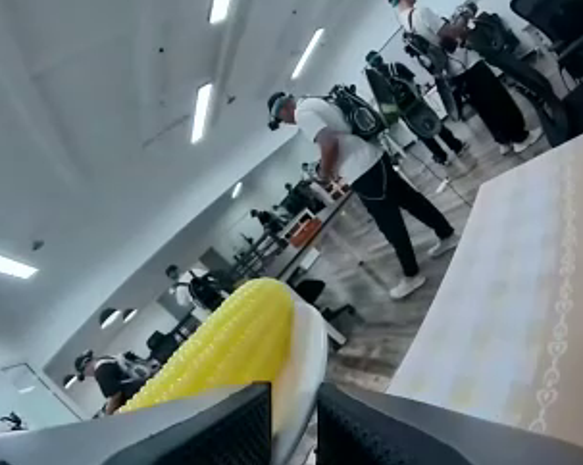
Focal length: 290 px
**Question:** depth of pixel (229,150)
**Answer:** 5.29 m

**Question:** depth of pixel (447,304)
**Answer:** 0.39 m

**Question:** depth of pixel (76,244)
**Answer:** 4.09 m

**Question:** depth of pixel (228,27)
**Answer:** 3.57 m

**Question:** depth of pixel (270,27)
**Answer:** 4.16 m

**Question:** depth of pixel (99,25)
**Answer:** 2.27 m

